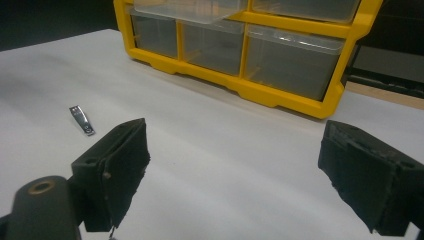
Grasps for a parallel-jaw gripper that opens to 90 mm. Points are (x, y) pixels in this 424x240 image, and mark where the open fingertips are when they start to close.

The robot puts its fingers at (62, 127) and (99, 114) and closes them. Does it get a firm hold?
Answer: Yes

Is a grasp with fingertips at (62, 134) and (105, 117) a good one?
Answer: Yes

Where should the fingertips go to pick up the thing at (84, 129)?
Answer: [[68, 128], [97, 117]]

